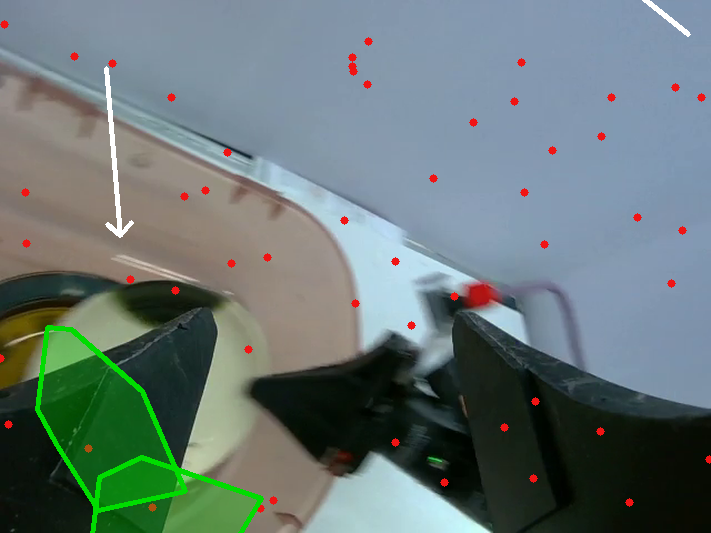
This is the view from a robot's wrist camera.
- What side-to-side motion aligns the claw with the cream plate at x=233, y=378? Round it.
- Roughly 8 cm left for the cream plate at x=233, y=378.
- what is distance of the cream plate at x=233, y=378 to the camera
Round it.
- Around 34 cm.
